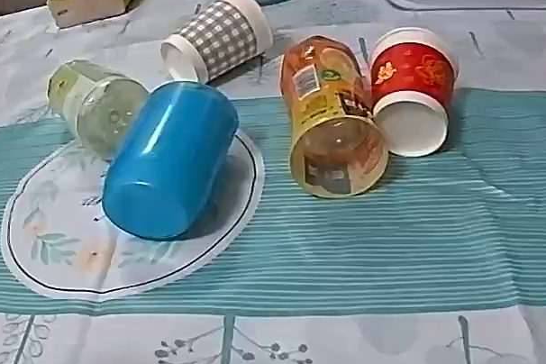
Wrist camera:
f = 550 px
Q: If the arm slides the red paper cup at (413, 65) to the right in the image, does that move it away from or toward the grey checked paper cup at (227, 32)?
A: away from
Q: If a horizontal line swept down the image from its top edge, which would it touch first, the blue cup at (162, 175) or the grey checked paper cup at (227, 32)?
A: the grey checked paper cup
Q: Suppose the camera faces due south. Is the grey checked paper cup at (227, 32) on the east or west side of the red paper cup at (413, 65)?
A: east
